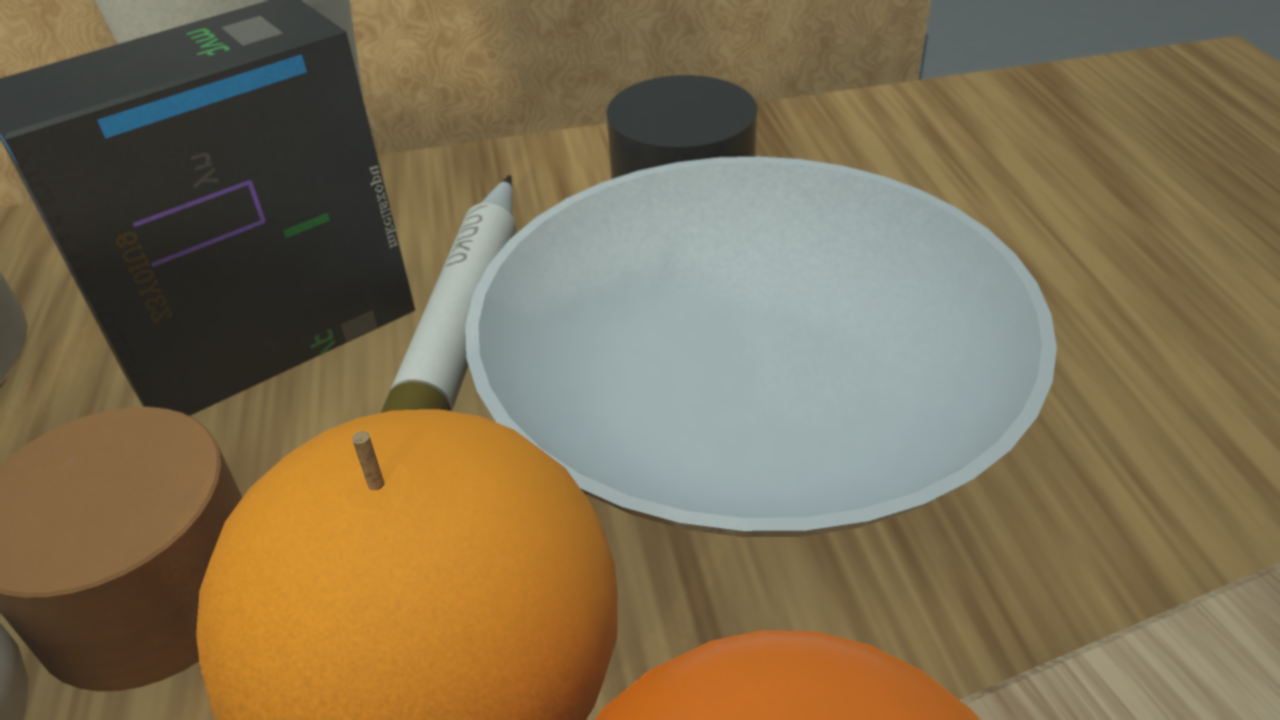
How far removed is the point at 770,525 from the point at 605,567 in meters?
0.035

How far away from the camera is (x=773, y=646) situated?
0.430 ft

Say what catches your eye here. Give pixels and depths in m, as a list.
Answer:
- cylinder (112, 544): 0.183 m
- box (213, 198): 0.229 m

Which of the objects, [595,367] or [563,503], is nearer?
[563,503]

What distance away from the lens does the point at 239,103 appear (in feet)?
0.726

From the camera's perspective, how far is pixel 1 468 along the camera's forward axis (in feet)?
0.651

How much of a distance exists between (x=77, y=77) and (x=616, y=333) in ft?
0.446

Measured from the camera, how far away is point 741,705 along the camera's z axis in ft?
0.396

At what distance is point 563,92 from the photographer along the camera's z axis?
0.656 m

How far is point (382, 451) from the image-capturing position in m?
0.155

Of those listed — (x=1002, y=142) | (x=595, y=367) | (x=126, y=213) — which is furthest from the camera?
(x=1002, y=142)

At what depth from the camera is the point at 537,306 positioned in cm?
25.4

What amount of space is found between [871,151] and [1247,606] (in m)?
0.195

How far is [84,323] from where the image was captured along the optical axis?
0.286 m

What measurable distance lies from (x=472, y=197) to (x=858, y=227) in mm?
129

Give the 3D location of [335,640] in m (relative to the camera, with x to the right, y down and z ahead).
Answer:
(-0.042, 0.039, 0.137)

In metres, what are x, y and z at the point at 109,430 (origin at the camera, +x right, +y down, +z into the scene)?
(-0.109, 0.015, 0.205)

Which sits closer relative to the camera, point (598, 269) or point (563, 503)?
point (563, 503)
